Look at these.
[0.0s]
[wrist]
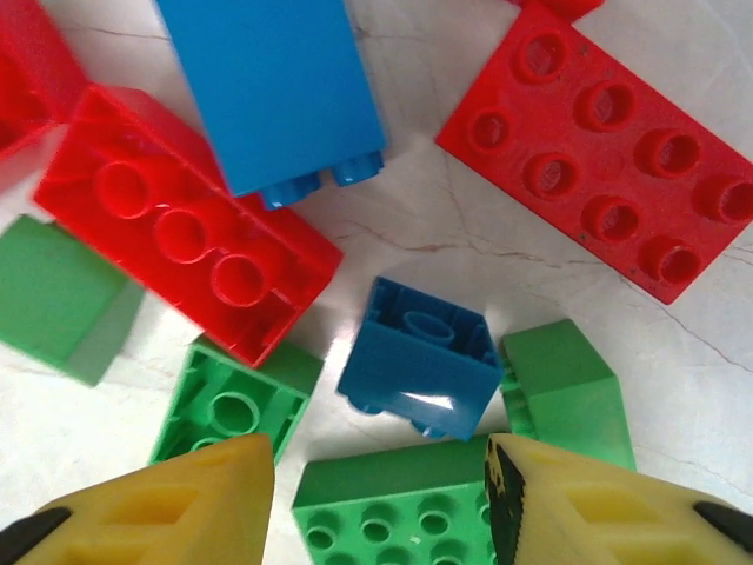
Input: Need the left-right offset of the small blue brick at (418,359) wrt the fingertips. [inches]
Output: Right 0.3 in.
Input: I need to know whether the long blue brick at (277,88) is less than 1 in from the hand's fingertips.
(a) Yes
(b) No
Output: (b) No
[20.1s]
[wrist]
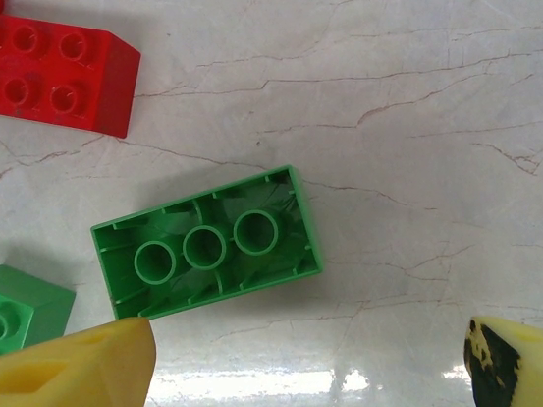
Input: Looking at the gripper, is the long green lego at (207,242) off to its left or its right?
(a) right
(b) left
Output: (b) left
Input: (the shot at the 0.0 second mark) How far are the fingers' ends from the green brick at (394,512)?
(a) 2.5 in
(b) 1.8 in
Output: (b) 1.8 in
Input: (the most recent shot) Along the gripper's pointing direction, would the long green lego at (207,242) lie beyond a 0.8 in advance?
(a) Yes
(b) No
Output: (a) Yes
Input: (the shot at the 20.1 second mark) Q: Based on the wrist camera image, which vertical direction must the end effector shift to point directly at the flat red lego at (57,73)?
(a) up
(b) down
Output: (a) up
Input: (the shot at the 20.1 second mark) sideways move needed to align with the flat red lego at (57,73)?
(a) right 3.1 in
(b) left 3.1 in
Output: (b) left 3.1 in
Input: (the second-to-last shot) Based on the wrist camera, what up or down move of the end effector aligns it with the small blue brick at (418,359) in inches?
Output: Up 0.6 in.
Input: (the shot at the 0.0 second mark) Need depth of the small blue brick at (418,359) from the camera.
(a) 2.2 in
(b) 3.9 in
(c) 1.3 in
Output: (b) 3.9 in
